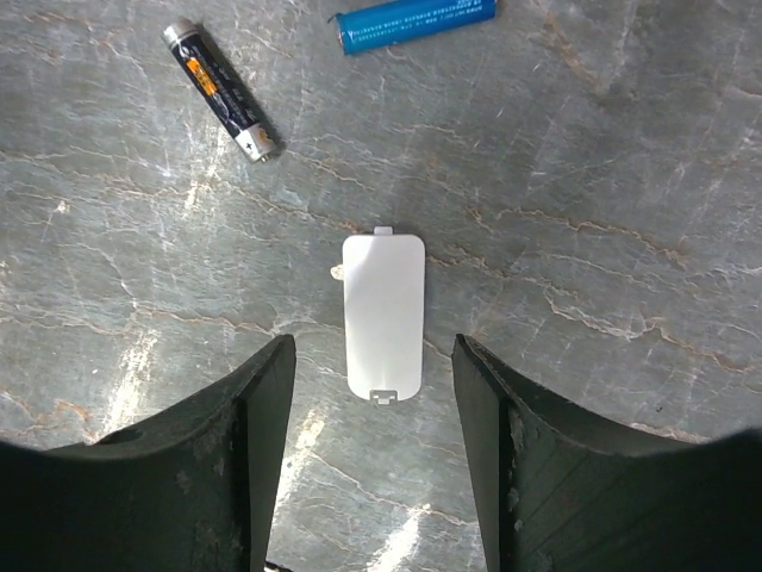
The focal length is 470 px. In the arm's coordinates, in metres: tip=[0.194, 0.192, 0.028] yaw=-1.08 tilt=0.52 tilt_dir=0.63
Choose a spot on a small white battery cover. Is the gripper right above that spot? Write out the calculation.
Small white battery cover: at (385, 262)
Where the gripper would land: (375, 323)
Gap right in the picture: about 0.004 m
Gap up in the picture: about 0.022 m
Picture right, in the arm's axes = (cos(yaw), sin(yaw)) = (cos(-1.08), sin(-1.08)) = (0.471, -0.882)
Picture up, in the arm's axes = (-sin(yaw), cos(yaw)) = (0.882, 0.471)
Move = gap right * picture right + gap up * picture up = 0.004 * (0.471, -0.882) + 0.022 * (0.882, 0.471) = (0.021, 0.007) m
New position = tip + move = (0.194, 0.192) + (0.021, 0.007) = (0.215, 0.199) m
Distance to move = sqrt(0.021^2 + 0.007^2) = 0.022 m
Lined up (within 0.02 m)? 0.022 >= 0.02, so no
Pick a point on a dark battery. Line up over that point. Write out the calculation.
Dark battery: at (210, 76)
Where the gripper would land: (375, 323)
Gap right in the picture: about -0.045 m
Gap up in the picture: about 0.080 m
Picture right, in the arm's axes = (cos(yaw), sin(yaw)) = (cos(-1.08), sin(-1.08)) = (0.471, -0.882)
Picture up, in the arm's axes = (-sin(yaw), cos(yaw)) = (0.882, 0.471)
Move = gap right * picture right + gap up * picture up = -0.045 * (0.471, -0.882) + 0.080 * (0.882, 0.471) = (0.049, 0.077) m
New position = tip + move = (0.194, 0.192) + (0.049, 0.077) = (0.243, 0.269) m
Distance to move = sqrt(0.049^2 + 0.077^2) = 0.091 m
Lined up already (within 0.02 m)? 0.091 >= 0.02, so no
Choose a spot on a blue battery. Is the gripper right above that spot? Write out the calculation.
Blue battery: at (400, 20)
Where the gripper would land: (375, 323)
Gap right in the picture: about 0.009 m
Gap up in the picture: about 0.093 m
Picture right, in the arm's axes = (cos(yaw), sin(yaw)) = (cos(-1.08), sin(-1.08)) = (0.471, -0.882)
Picture up, in the arm's axes = (-sin(yaw), cos(yaw)) = (0.882, 0.471)
Move = gap right * picture right + gap up * picture up = 0.009 * (0.471, -0.882) + 0.093 * (0.882, 0.471) = (0.086, 0.036) m
New position = tip + move = (0.194, 0.192) + (0.086, 0.036) = (0.280, 0.228) m
Distance to move = sqrt(0.086^2 + 0.036^2) = 0.093 m
Lined up (within 0.02 m)? 0.093 >= 0.02, so no
